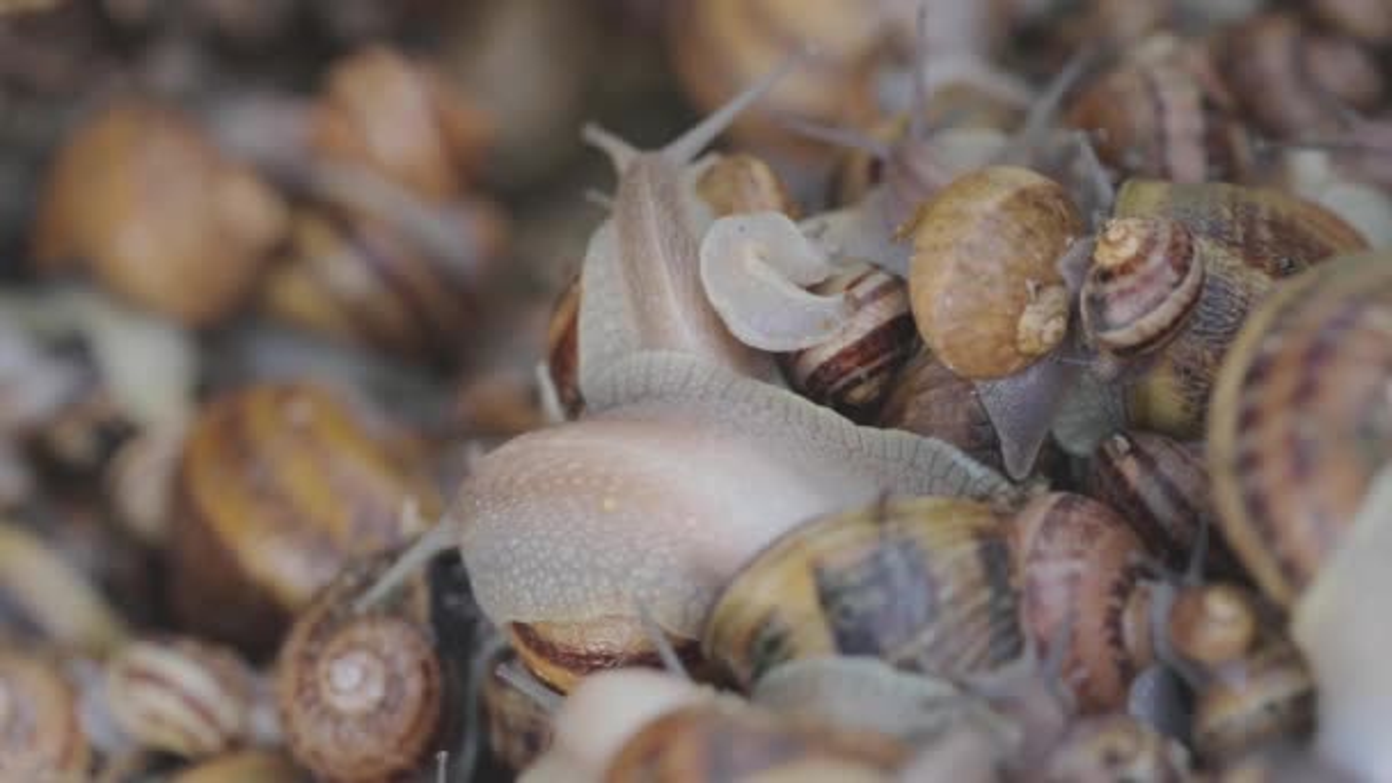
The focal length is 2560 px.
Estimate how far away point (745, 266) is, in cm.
25.3
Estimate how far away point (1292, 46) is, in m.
0.30
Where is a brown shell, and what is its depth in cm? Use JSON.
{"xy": [875, 594], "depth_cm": 22.8}
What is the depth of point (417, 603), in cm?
27.5
